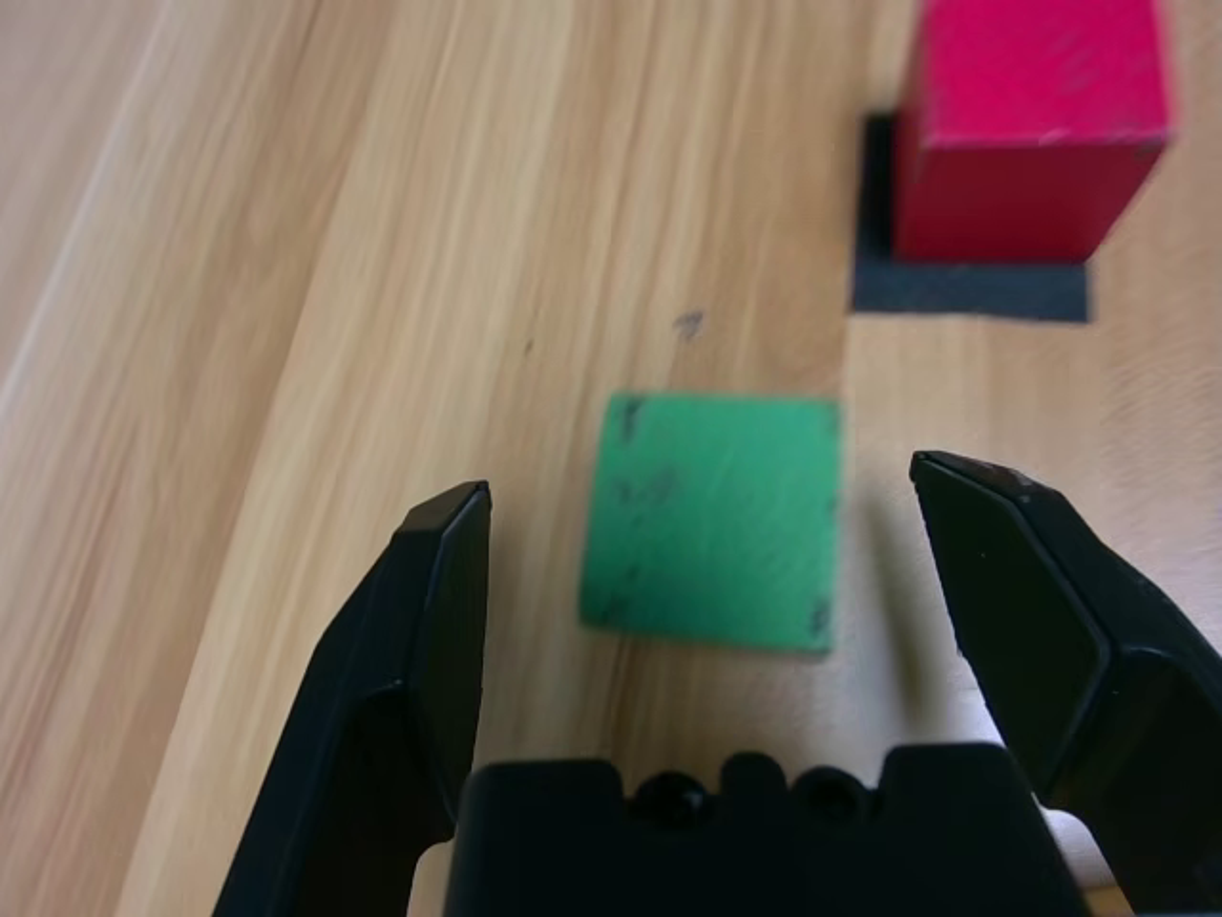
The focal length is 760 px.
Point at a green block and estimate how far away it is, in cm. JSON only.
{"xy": [697, 572], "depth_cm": 15.1}
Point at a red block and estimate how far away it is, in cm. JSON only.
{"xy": [1033, 132], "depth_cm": 13.1}
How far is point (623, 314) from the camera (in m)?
0.179
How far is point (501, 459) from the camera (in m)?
0.171
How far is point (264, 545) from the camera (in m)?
0.173
